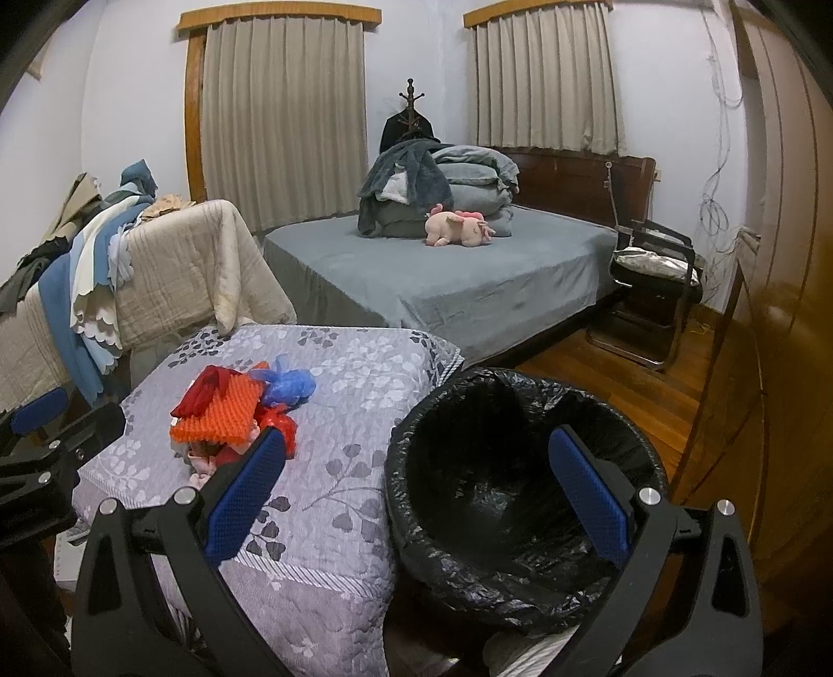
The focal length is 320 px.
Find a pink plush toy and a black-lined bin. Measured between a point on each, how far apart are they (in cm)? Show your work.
Pink plush toy: pixel (467, 229), depth ≈ 132.6 cm
Black-lined bin: pixel (484, 525), depth ≈ 42.3 cm
Difference across the image ≈ 77.7 cm
Depth difference = 132.6 − 42.3 = 90.3 cm
Straight-line distance = √(difference across the image² + depth difference²) = √(77.7² + 90.3²) = 119.1 cm
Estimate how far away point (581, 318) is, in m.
1.62
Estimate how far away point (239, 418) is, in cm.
31.6
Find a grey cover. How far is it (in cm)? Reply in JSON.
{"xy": [313, 572], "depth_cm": 23.2}
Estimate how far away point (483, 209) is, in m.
1.46
